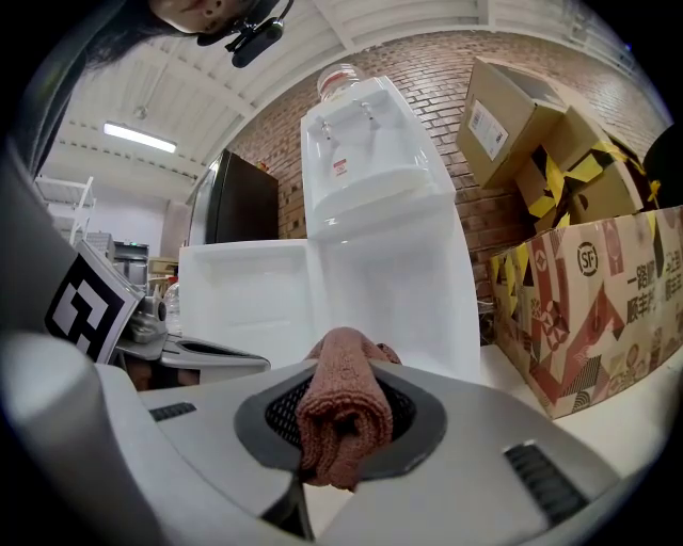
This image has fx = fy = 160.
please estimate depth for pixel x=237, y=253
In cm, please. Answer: 30.3cm
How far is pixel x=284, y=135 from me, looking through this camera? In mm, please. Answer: 1044mm
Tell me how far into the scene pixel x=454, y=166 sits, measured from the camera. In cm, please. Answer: 49.3cm
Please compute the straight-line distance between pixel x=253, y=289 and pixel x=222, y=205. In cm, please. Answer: 55.2cm
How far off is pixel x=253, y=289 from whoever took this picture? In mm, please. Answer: 327mm
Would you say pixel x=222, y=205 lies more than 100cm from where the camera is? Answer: nope
